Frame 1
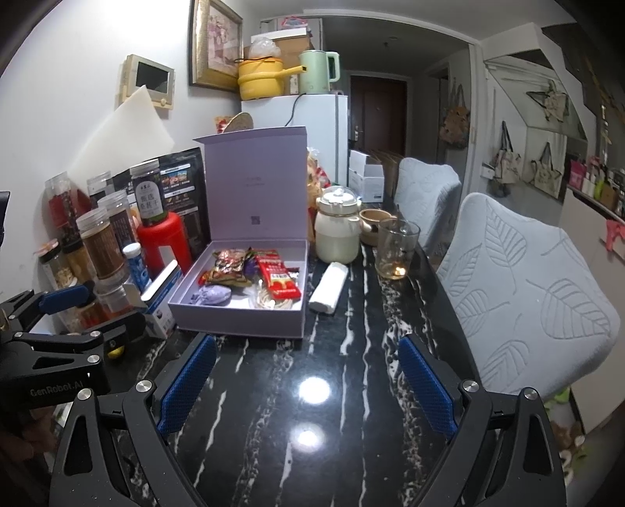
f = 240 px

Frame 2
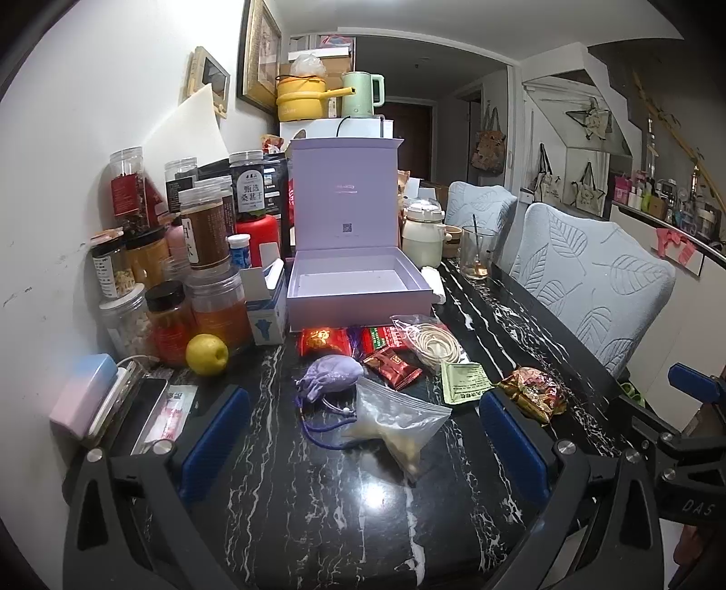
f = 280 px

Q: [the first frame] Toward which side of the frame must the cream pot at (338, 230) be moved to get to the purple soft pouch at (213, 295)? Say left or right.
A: Left.
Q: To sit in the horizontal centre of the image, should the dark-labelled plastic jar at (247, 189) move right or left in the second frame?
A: Right.
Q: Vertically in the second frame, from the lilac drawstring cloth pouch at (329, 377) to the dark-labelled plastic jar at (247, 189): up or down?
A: Up.
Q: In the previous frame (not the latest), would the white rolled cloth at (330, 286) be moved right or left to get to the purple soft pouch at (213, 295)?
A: Left.
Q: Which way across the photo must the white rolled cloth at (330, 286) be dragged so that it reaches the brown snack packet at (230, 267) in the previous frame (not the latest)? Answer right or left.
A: Left.
